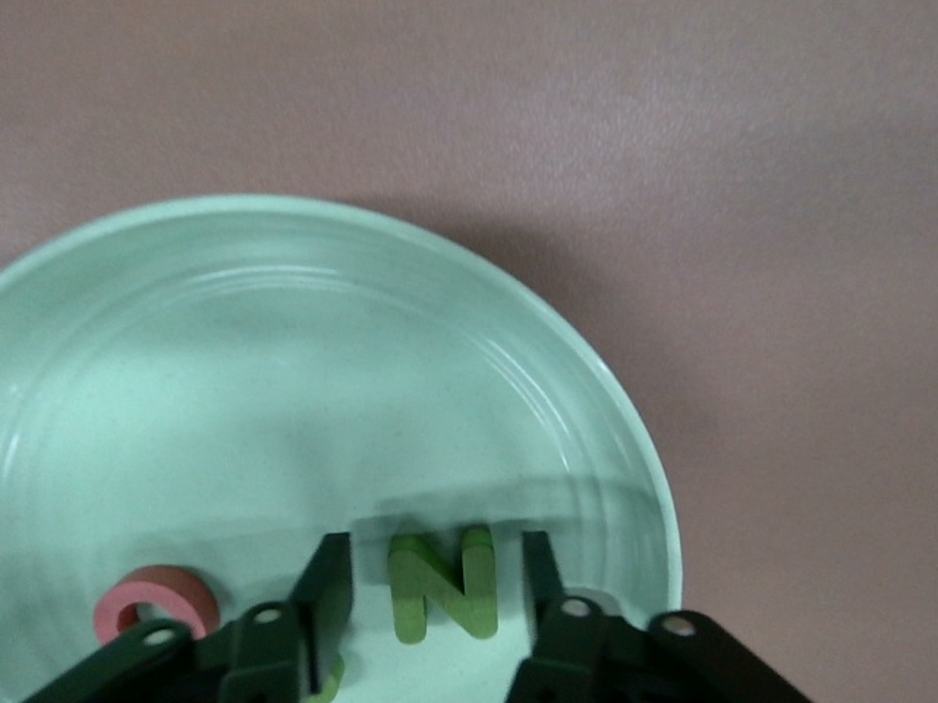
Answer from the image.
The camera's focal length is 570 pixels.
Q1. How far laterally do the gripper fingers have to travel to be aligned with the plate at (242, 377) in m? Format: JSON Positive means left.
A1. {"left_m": 0.049}

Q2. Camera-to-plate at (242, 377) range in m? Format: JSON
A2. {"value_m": 0.148}

